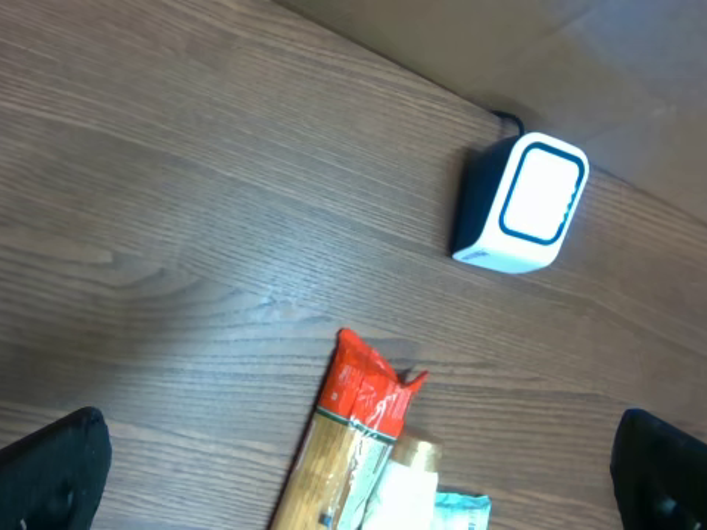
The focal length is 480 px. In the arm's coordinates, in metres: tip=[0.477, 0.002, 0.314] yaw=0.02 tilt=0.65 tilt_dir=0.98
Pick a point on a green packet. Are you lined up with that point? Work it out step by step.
Green packet: pixel (463, 507)
Where the gripper would land, going straight down: (193, 330)
Offset right in the picture ≈ 0.250 m
Offset up in the picture ≈ -0.173 m
Picture right, in the arm's axes = (cos(yaw), sin(yaw)) = (cos(0.02), sin(0.02)) = (1.000, 0.020)
Picture up, in the arm's axes = (-sin(yaw), cos(yaw)) = (-0.020, 1.000)
Move = offset right × picture right + offset up × picture up = 0.250 × (1.000, 0.020) + (-0.173) × (-0.020, 1.000) = (0.253, -0.168) m
Goal = tip + move = (0.477, 0.002) + (0.253, -0.168) = (0.730, -0.166) m
Length of the move = √(0.253² + (-0.168)²) = 0.304 m
Lined up (within 0.02 m)? 0.304 ≥ 0.02, so no
